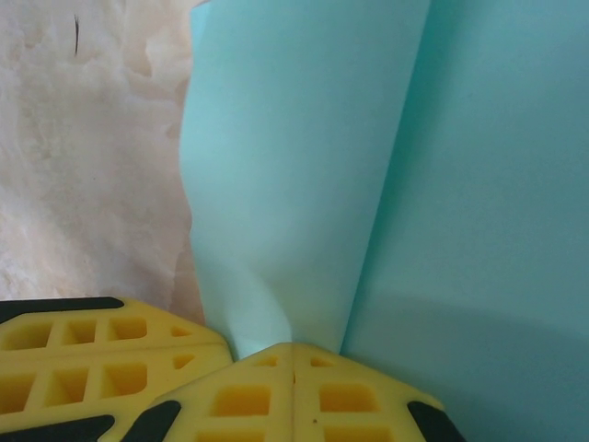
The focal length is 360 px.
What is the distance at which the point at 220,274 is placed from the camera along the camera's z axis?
0.350 ft

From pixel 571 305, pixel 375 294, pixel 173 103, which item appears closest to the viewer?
pixel 571 305

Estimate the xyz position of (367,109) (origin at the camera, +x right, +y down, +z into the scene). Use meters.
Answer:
(0.014, -0.022, 0.070)

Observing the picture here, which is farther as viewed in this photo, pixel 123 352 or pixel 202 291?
pixel 202 291

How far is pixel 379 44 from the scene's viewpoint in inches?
2.55

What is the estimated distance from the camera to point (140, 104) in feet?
0.362

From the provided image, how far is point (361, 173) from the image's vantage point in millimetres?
74

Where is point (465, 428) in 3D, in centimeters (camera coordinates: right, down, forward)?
(3.4, 4.1, 7.2)

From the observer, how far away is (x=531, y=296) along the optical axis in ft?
0.197

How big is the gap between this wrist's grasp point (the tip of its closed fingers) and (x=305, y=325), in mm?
10

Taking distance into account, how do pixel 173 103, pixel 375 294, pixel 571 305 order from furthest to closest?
pixel 173 103 → pixel 375 294 → pixel 571 305

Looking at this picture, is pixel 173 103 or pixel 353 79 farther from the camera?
pixel 173 103

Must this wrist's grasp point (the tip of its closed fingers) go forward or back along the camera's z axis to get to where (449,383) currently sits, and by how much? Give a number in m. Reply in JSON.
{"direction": "back", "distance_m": 0.021}

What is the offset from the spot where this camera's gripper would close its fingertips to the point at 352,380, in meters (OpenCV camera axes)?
(0.011, -0.005, -0.023)

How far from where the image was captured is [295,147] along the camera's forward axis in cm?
8.1

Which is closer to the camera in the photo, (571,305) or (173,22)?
(571,305)

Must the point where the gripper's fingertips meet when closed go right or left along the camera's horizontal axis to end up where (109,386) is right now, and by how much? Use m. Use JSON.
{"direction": "left", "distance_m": 0.045}

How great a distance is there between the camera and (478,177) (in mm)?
61

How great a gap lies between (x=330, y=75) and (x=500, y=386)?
0.068m

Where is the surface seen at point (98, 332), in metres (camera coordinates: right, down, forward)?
(-0.053, 0.029, 0.096)

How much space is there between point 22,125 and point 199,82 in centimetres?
12.6

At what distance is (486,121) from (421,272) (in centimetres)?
3.0

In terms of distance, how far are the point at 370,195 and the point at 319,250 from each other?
0.018 metres

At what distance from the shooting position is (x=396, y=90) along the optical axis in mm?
66

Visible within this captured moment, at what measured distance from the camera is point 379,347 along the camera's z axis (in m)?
0.080

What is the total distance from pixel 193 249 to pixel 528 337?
0.088m

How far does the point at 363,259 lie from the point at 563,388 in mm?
41
